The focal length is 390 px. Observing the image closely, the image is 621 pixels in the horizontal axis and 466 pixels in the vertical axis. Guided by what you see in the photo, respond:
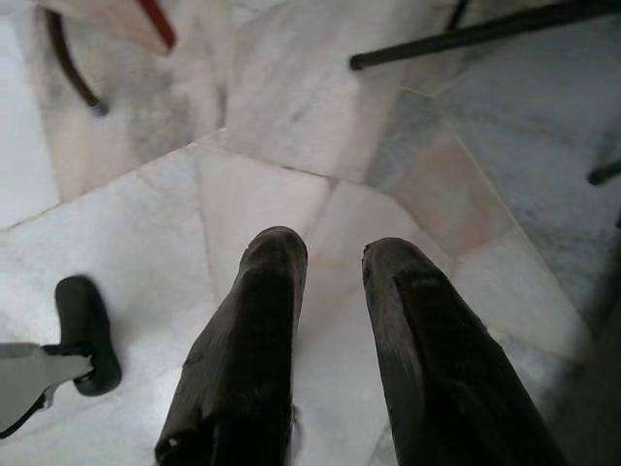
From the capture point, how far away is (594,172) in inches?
24.91

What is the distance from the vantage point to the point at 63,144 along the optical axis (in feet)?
2.052

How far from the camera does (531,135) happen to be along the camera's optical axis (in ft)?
2.093

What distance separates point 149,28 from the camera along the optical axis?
0.339 m

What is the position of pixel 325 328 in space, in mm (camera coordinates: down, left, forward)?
(160, -24, 632)

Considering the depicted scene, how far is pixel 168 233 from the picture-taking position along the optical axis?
63.2cm

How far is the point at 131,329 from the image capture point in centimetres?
63.0

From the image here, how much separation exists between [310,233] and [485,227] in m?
0.286

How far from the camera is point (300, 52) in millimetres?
628

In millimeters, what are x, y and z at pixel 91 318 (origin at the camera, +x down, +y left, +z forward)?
(137, 338, 597)

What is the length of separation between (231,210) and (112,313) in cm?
25.6

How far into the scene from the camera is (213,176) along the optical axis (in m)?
0.633

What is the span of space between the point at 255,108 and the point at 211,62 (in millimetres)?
105

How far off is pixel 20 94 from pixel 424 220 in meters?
0.683

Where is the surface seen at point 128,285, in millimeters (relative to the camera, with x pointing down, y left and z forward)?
(90, 296, 630)

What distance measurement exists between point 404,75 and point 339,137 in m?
0.147

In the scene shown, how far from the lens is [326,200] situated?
0.635m

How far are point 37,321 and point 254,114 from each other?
48.8cm
